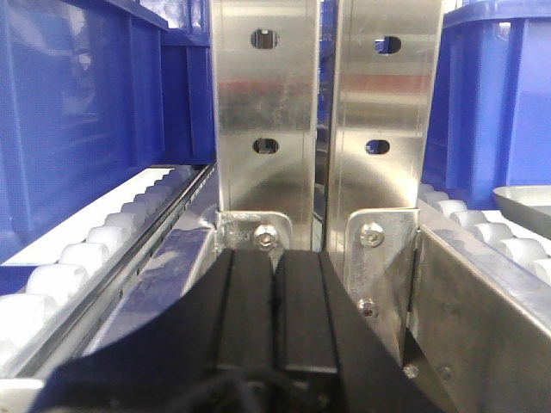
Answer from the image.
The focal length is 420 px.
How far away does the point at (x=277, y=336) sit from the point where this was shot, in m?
0.080 m

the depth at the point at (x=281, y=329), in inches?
3.2 in

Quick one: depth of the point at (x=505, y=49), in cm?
33.9 cm

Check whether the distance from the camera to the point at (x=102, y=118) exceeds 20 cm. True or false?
true

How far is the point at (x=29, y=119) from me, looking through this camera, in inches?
10.0 in

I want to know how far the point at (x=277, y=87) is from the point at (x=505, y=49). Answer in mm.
241 mm

